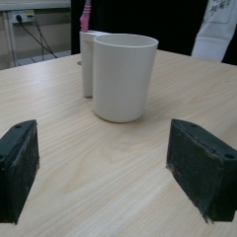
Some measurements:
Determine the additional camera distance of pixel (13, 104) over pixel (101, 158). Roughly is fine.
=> about 0.08 metres
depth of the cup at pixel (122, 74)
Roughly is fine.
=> about 0.24 metres
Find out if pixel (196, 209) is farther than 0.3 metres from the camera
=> no
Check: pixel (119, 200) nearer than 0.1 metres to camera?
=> no
